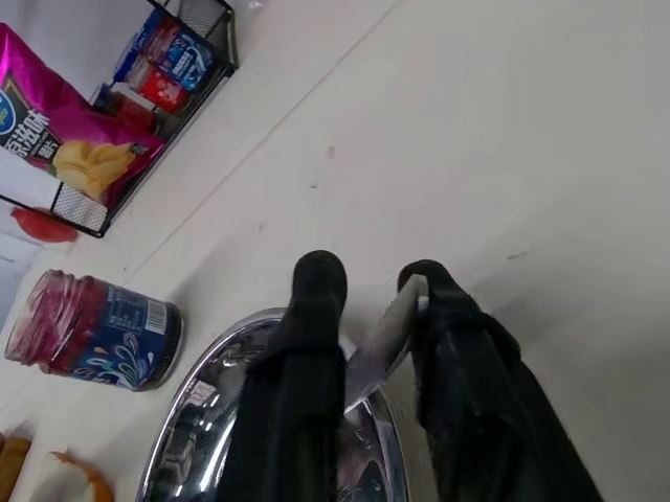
Quick one: depth of pixel (126, 176)?
Answer: The camera depth at pixel (126, 176) is 49.8 cm.
Out of pixel (162, 93) and pixel (511, 223), which one is the farther away?
Answer: Of pixel (162, 93) and pixel (511, 223), the one farther from the camera is pixel (162, 93).
Range to pixel (34, 124)?
Answer: The depth of pixel (34, 124) is 42.2 cm.
Please tell me the depth of pixel (556, 197) as seen from the camera.
Answer: Pixel (556, 197) sits 12.3 cm from the camera.
What distance is pixel (432, 168) from the camera at?
Answer: As far as I can tell, pixel (432, 168) is 16.6 cm from the camera.
how far away is pixel (400, 292) from the camera in this shot
Answer: From the viewpoint of this photo, pixel (400, 292) is 9.0 cm away.
